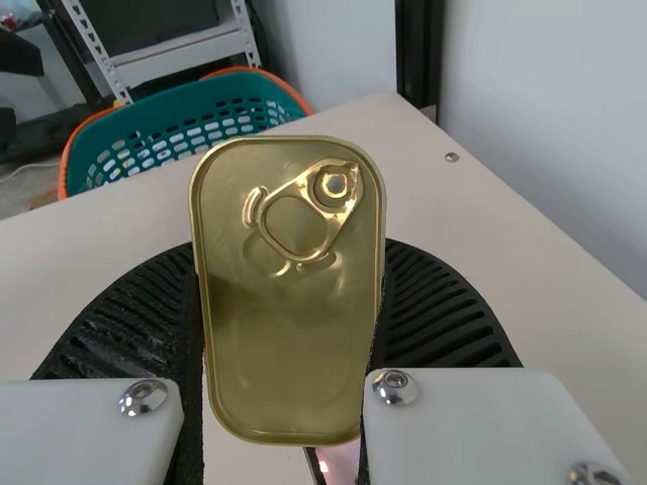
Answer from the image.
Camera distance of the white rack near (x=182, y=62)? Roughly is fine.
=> 1021 millimeters
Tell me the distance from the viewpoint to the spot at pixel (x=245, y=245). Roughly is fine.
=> 103 millimeters
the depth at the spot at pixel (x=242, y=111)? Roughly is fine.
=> 747 millimeters
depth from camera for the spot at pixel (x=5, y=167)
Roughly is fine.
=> 1859 millimeters
